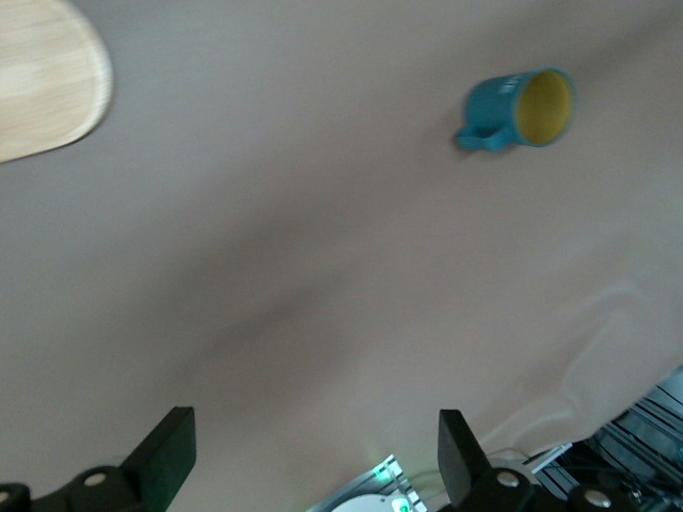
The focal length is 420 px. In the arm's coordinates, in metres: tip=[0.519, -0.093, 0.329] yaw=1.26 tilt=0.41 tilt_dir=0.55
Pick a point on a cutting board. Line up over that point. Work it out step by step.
Cutting board: at (56, 66)
Where the gripper would land: (242, 221)
Gap right in the image ≈ -0.146 m
Gap up in the image ≈ 0.156 m
Image right, in the arm's axes = (cos(yaw), sin(yaw)) = (cos(1.26), sin(1.26)) = (0.306, 0.952)
Image up, in the arm's axes = (-sin(yaw), cos(yaw)) = (-0.952, 0.306)
Move = gap right · image right + gap up · image up = -0.146 · (0.306, 0.952) + 0.156 · (-0.952, 0.306) = (-0.193, -0.091) m
New position = tip + move = (0.519, -0.093) + (-0.193, -0.091) = (0.326, -0.184) m
Length of the move = √((-0.193)² + (-0.091)²) = 0.213 m
Lined up before the move (within 0.02 m)? 0.213 ≥ 0.02, so no
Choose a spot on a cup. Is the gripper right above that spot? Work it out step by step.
Cup: at (506, 116)
Where the gripper would land: (242, 221)
Gap right in the image ≈ 0.281 m
Gap up in the image ≈ 0.107 m
Image right, in the arm's axes = (cos(yaw), sin(yaw)) = (cos(1.26), sin(1.26)) = (0.306, 0.952)
Image up, in the arm's axes = (-sin(yaw), cos(yaw)) = (-0.952, 0.306)
Move = gap right · image right + gap up · image up = 0.281 · (0.306, 0.952) + 0.107 · (-0.952, 0.306) = (-0.016, 0.300) m
New position = tip + move = (0.519, -0.093) + (-0.016, 0.300) = (0.503, 0.207) m
Length of the move = √((-0.016)² + 0.300²) = 0.300 m
Lined up (within 0.02 m)? 0.300 ≥ 0.02, so no
